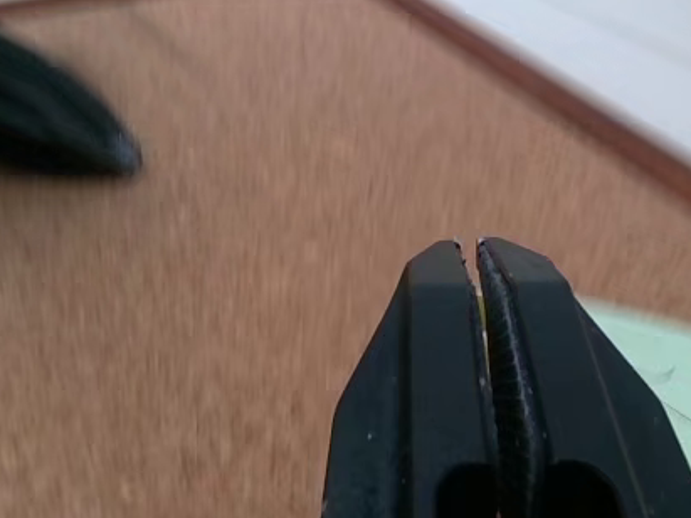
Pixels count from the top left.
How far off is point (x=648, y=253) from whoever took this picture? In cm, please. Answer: 16.0 centimetres
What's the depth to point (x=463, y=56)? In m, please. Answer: 0.240 metres
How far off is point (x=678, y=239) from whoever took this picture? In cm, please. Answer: 16.4 centimetres
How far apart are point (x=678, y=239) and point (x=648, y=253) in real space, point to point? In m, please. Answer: 0.012 metres
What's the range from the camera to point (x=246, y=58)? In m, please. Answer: 0.235 metres
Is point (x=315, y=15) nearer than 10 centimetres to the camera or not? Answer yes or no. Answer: no
